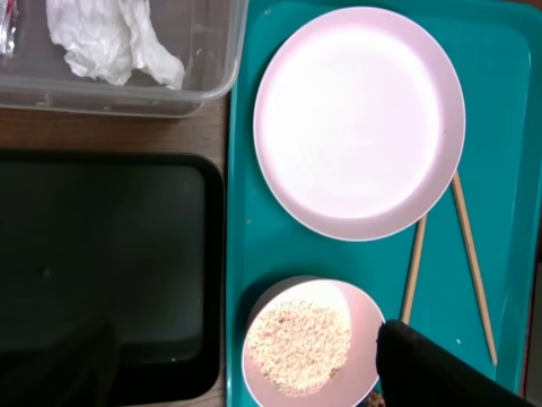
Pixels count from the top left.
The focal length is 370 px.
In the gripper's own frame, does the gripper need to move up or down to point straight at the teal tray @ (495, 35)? Up.
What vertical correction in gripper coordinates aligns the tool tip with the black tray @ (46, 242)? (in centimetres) Down 7.7 cm.
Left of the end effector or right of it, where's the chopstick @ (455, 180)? Right.
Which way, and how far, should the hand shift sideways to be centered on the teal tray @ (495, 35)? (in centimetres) Right 22.7 cm.
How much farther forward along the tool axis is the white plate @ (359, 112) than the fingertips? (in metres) 0.246 m.
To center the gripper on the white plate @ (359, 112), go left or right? Right.
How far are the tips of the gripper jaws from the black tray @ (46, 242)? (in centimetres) 24.2 cm.
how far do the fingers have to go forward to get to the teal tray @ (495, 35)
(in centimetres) 30.0 cm.
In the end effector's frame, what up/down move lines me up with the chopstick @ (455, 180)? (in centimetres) Down 5.7 cm.
